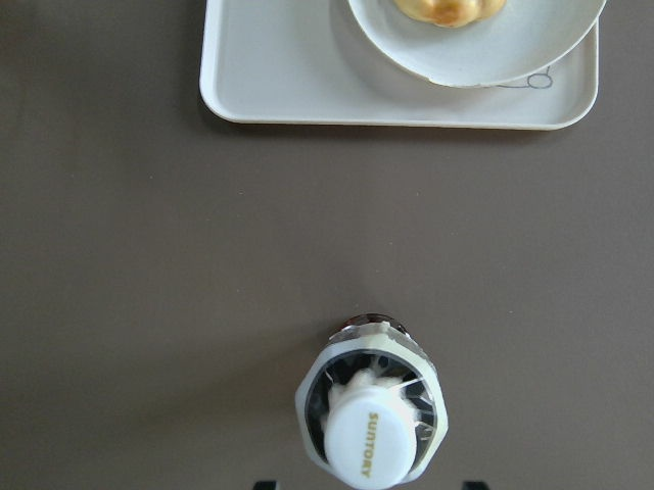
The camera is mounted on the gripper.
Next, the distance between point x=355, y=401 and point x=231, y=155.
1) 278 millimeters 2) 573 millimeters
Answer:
1)
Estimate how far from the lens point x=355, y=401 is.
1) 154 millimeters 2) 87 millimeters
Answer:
1)
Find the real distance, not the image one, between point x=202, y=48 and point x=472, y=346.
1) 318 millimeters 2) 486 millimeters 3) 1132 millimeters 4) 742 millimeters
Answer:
1)
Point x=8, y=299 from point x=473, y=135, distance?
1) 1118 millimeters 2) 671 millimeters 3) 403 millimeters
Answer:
3)
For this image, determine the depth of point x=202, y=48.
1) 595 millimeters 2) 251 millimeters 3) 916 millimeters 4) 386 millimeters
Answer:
4)
